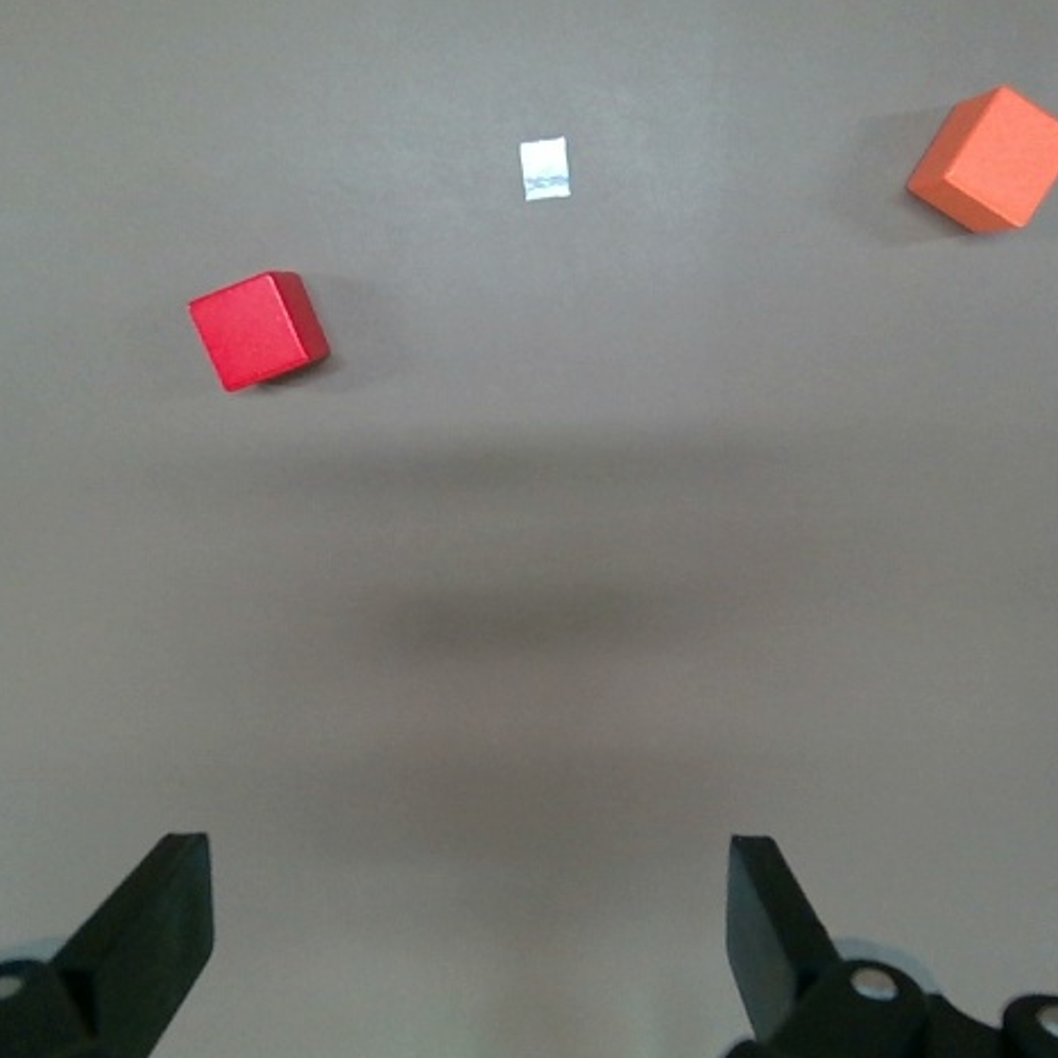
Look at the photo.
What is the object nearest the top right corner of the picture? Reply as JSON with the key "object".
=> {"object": "orange cube"}
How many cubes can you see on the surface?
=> Two cubes
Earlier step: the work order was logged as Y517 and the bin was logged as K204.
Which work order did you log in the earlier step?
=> The work order I logged was Y517.
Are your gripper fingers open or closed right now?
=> Open
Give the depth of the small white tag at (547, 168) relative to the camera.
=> about 0.475 m
